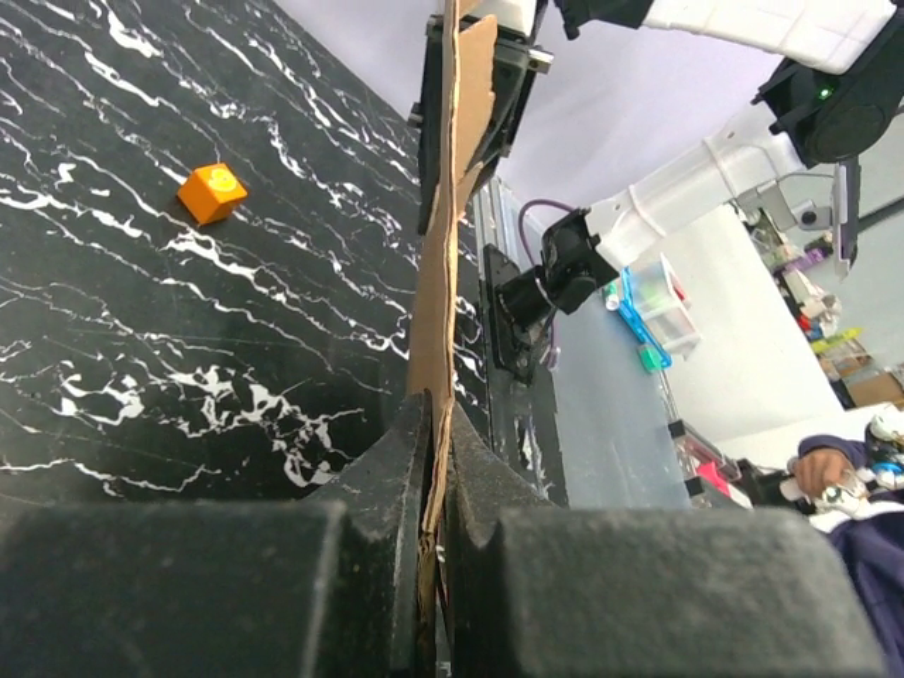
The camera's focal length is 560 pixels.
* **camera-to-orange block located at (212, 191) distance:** 38 cm.
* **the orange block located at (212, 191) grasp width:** 4 cm.
